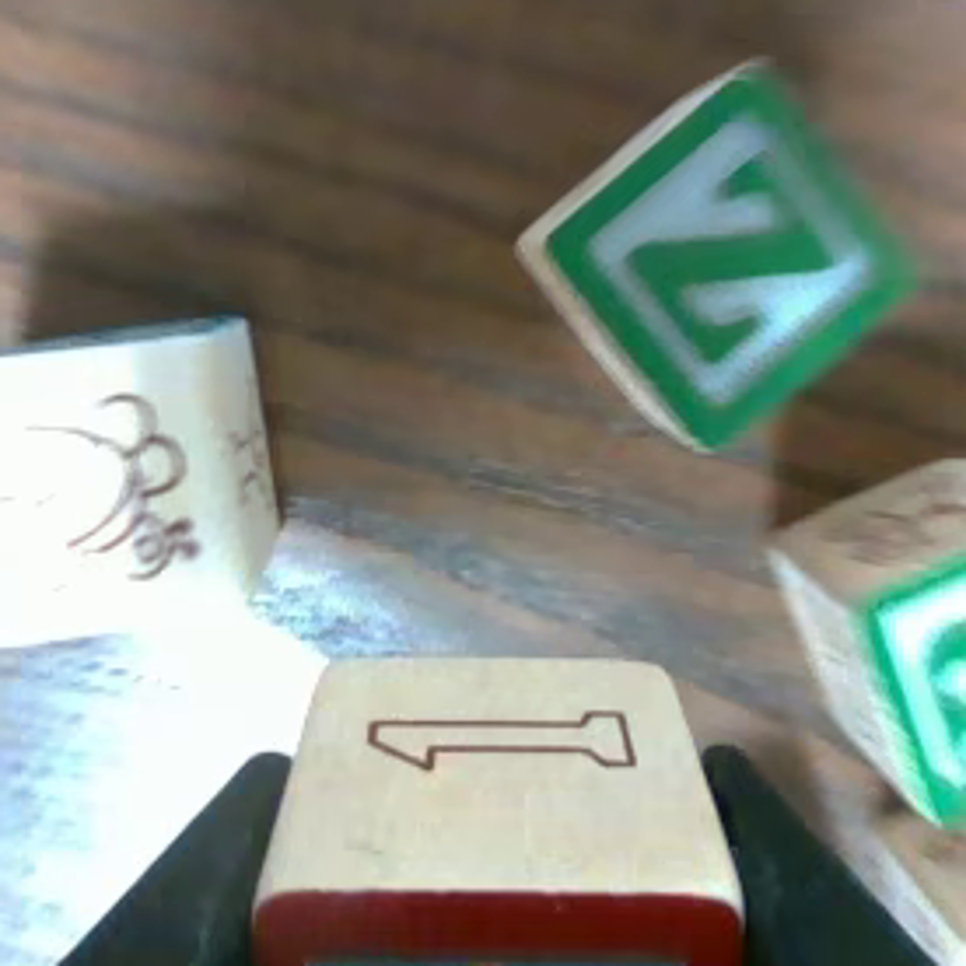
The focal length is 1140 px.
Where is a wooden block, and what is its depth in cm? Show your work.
Pixel: (92, 432)
Edge pixels: (77, 337), (125, 627)
Size in the image = √((125 - 77)² + (627 - 337)²) = 294 px
True size ≈ 3.1 cm
Distance = focal length × true size / size in the image = 1140 × 3.1 / 294 = 12.0 cm
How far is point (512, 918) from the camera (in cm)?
6.5
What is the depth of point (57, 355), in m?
0.116
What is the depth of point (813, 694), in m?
0.158
